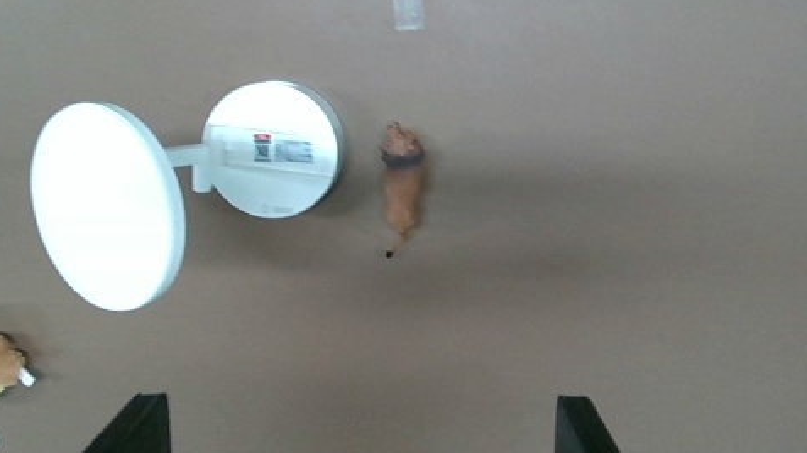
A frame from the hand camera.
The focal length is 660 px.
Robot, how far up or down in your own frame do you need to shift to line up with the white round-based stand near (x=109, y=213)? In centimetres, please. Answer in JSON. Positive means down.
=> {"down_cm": -1.7}
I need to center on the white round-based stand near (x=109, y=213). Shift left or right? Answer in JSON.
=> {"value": "left"}
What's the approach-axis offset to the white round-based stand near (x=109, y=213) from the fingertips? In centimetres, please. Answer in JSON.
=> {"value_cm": 19.5}
